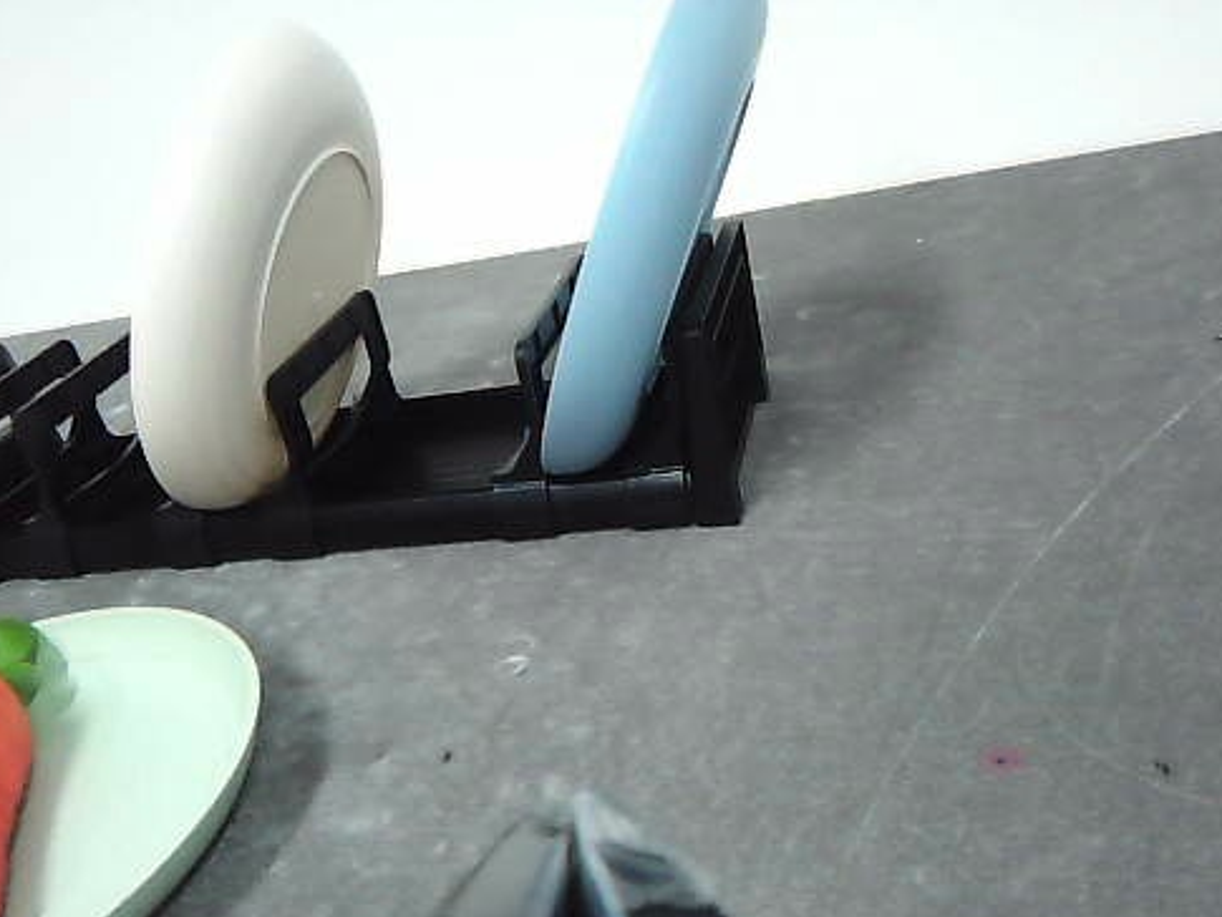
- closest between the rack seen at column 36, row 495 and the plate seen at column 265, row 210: The plate
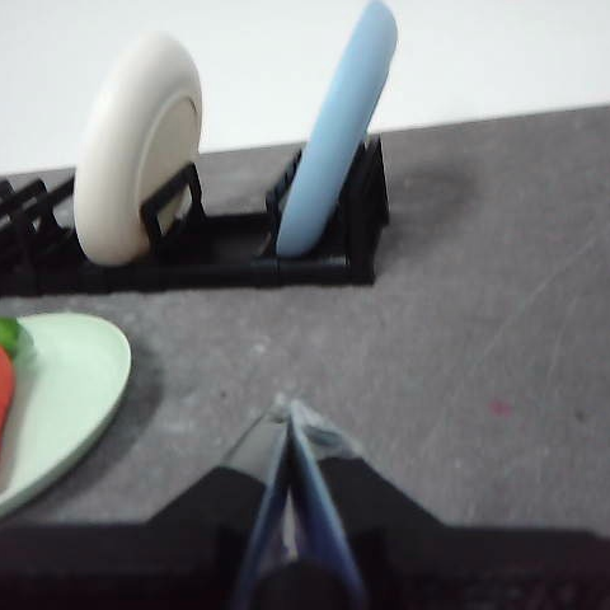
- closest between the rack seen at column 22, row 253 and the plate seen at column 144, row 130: The plate
